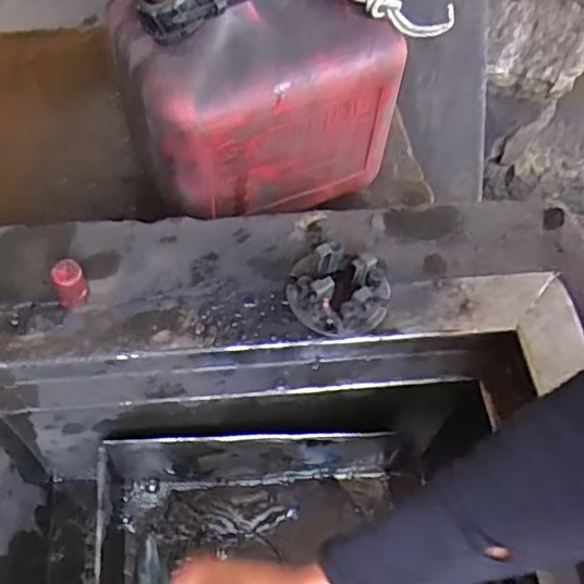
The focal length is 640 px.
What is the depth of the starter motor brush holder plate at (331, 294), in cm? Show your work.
Edges: (284, 290), (391, 290)
Physical size: about 8.2 cm
Apparent size = 391 - 284 = 107 px
Distance from the camera = focal length * physical size / apparent size = 640 * 8.2 / 107 = 49.0 cm
